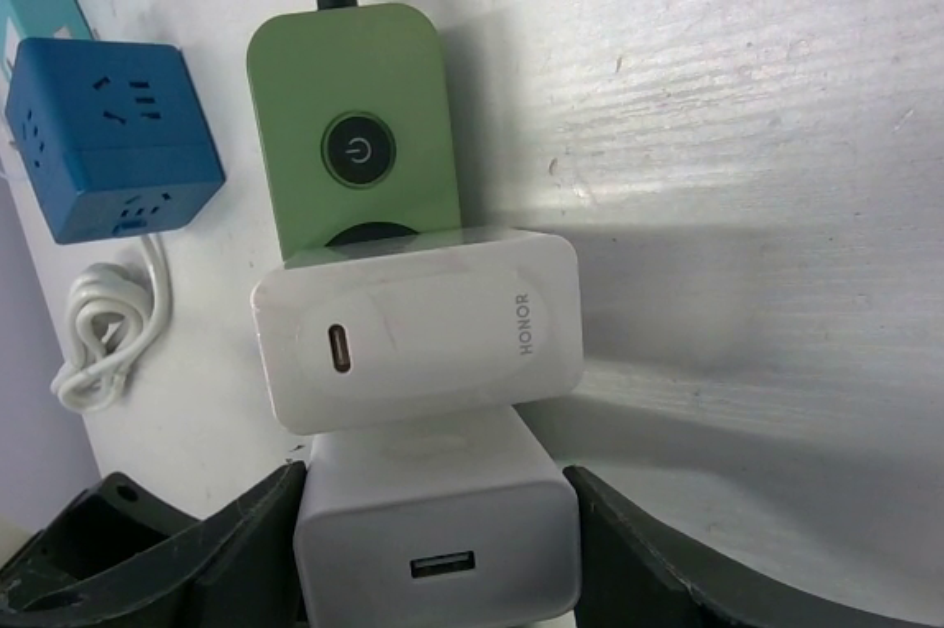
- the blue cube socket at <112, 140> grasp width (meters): 0.075
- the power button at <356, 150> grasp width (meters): 0.017
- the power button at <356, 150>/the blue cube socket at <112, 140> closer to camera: power button
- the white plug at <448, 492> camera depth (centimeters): 11.3
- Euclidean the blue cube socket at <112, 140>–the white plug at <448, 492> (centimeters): 21.5
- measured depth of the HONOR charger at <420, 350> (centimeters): 10.8
